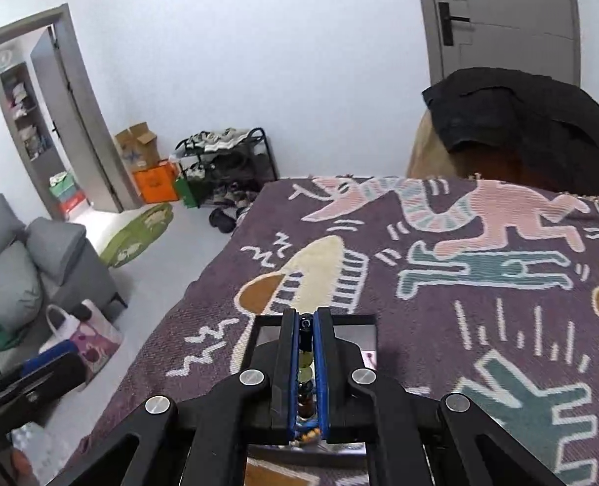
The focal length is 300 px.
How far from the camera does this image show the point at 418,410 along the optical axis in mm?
65

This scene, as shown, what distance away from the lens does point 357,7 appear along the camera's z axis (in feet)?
3.852

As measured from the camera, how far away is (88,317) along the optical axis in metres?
1.122

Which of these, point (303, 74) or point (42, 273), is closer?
point (42, 273)

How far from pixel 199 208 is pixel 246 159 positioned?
2.021ft

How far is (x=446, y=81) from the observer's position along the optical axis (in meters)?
0.553

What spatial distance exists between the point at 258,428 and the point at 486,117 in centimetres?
62.8

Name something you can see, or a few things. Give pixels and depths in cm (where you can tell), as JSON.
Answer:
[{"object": "black jacket", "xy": [526, 123], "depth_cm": 45.6}, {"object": "box", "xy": [358, 335]}, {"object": "dark beaded bracelet", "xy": [306, 375]}]

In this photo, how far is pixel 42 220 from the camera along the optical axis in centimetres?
139.6

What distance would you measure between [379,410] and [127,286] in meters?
1.920

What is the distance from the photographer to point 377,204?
446 millimetres

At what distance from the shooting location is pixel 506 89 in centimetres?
45.9

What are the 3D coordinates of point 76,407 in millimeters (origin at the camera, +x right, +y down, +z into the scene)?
(-1062, 782, 995)

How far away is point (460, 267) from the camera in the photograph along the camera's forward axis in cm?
31.9

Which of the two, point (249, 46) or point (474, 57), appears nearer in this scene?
point (474, 57)

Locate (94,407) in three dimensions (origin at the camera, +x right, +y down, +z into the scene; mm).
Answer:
(-931, 748, 997)

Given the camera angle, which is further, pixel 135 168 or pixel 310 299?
pixel 135 168

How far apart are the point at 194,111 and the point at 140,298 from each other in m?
1.292
